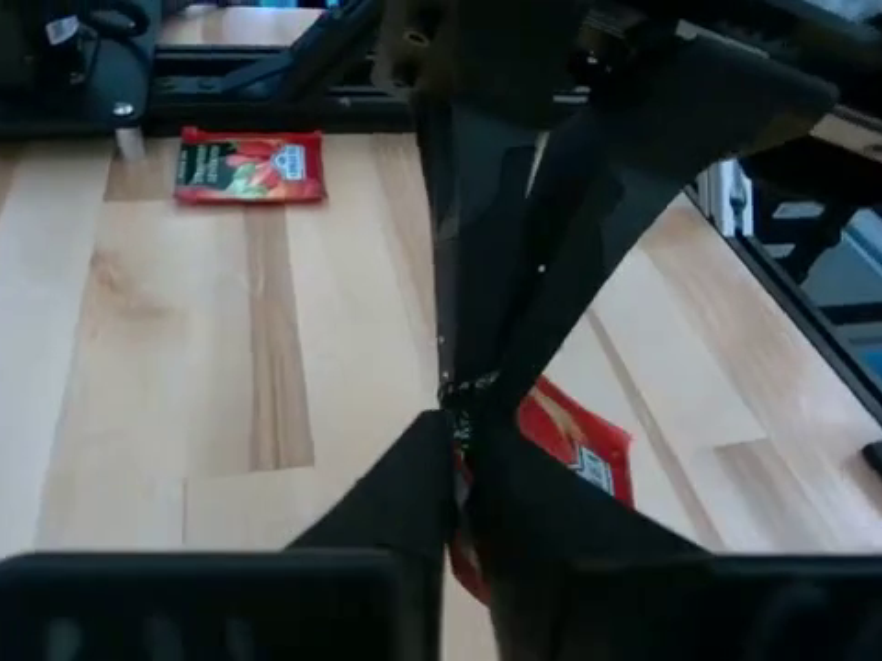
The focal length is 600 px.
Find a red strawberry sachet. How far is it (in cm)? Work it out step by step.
Position in the image: (237, 166)
Edges: (179, 165), (320, 165)
Size in the image = 320 − 179 = 141 px
Real size ≈ 7.4 cm
Distance = focal length × real size ÷ size in the image = 600 × 7.4 ÷ 141 = 31.5 cm
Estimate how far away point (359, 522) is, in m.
0.07
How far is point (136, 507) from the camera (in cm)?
19.0
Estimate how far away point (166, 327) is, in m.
0.24
